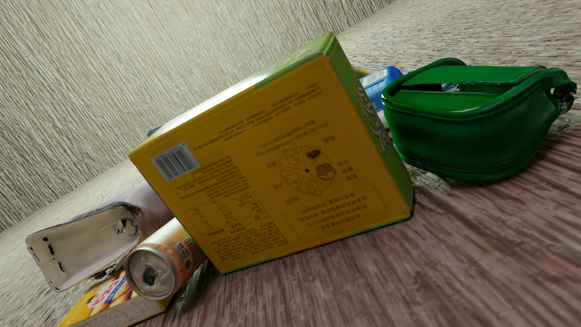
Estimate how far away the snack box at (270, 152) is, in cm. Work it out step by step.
Endpoints: (182, 226), (378, 118)
Actual size ~ 20.6 cm
Size in pixels = sqrt((378 - 182)**2 + (226 - 118)**2) = 224 px
Focal length ~ 420 px
Distance from the camera = focal length * actual size / size in pixels = 420 * 20.6 / 224 = 38.6 cm
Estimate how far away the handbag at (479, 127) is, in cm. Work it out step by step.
Endpoints: (381, 91), (570, 109)
Actual size ~ 16.5 cm
Size in pixels = sqrt((570 - 381)**2 + (109 - 91)**2) = 190 px
Distance from the camera = focal length * actual size / size in pixels = 420 * 16.5 / 190 = 36.5 cm
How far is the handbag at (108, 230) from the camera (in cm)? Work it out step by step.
Endpoints: (38, 266), (165, 203)
Actual size ~ 20.1 cm
Size in pixels = sqrt((165 - 38)**2 + (266 - 203)**2) = 142 px
Distance from the camera = focal length * actual size / size in pixels = 420 * 20.1 / 142 = 59.5 cm
